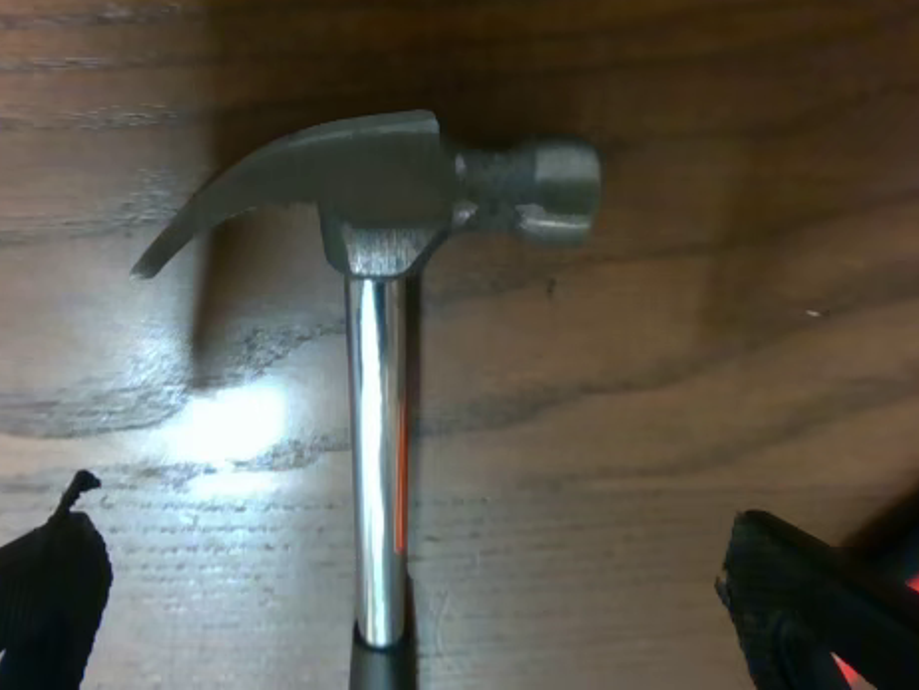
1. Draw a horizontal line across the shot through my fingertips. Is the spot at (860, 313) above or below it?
above
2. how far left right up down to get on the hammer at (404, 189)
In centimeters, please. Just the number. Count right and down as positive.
(-0.1, -5.2)
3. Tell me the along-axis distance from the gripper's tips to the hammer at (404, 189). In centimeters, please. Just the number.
1.7
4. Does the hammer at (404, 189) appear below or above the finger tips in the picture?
above
